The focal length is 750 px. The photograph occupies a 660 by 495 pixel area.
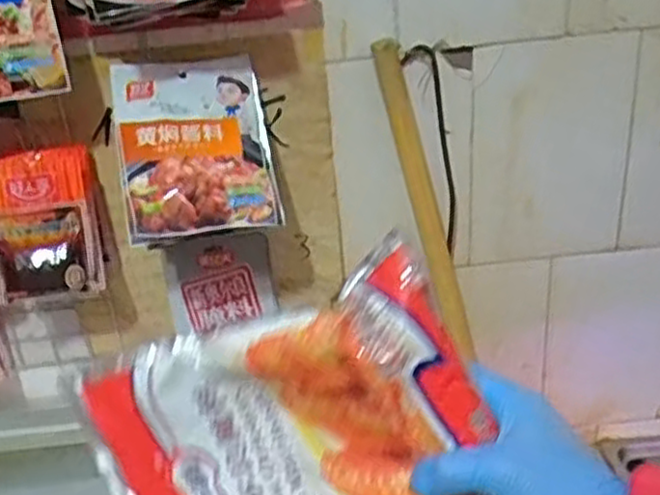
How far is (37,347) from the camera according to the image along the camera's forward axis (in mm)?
1014

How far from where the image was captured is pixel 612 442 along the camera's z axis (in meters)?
1.335

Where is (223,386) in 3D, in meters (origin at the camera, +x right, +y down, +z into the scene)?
(-0.068, 0.089, 0.478)

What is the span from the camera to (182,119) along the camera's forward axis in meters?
0.810

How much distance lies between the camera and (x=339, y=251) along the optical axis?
0.995 meters

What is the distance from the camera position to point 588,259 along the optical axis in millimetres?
1044

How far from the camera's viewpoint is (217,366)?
0.474m

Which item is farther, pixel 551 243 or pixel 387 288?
pixel 551 243

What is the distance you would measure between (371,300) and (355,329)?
0.064ft

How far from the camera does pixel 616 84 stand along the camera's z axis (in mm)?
986

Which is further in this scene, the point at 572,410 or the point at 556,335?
the point at 572,410

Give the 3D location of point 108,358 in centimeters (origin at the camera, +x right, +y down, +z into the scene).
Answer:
(-30.7, 15.4, 102.4)

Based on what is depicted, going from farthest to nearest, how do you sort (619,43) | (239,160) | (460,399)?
(619,43) > (239,160) > (460,399)

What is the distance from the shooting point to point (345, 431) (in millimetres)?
458

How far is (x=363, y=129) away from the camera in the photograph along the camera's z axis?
93.9 cm

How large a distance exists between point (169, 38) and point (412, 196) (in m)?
0.355

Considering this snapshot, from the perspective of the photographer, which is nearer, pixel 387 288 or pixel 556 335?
pixel 387 288

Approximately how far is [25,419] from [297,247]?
450 millimetres

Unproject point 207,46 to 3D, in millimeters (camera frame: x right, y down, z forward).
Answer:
(-146, -241, 892)

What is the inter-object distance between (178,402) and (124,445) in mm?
54

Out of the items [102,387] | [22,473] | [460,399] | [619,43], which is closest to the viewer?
[460,399]

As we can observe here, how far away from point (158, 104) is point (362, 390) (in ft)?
1.631

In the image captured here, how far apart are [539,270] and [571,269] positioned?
1.83 inches
